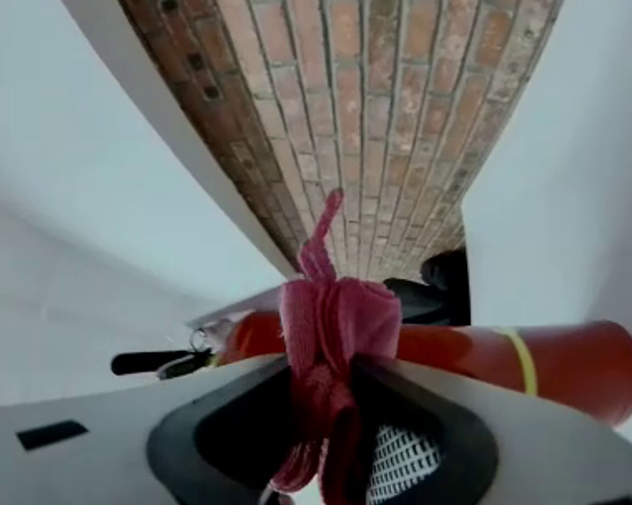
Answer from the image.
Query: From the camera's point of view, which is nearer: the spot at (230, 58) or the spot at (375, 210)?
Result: The spot at (230, 58)
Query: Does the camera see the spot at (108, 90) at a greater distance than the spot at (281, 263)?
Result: No
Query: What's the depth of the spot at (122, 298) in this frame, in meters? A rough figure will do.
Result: 2.09 metres
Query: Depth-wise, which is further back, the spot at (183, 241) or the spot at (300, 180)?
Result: The spot at (183, 241)
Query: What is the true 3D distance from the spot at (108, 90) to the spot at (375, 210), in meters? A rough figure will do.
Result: 0.77 metres
